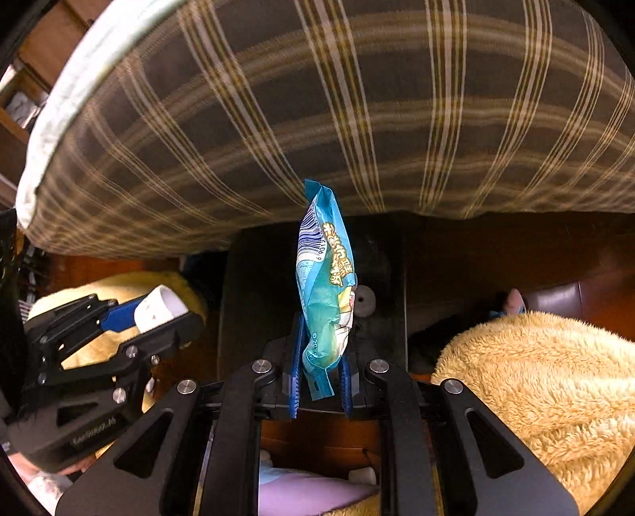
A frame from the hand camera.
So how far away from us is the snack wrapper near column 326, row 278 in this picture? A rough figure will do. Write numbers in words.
nine centimetres
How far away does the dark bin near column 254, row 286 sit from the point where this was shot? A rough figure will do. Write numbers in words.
twenty-six centimetres
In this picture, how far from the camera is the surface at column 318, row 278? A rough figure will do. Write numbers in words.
nine centimetres
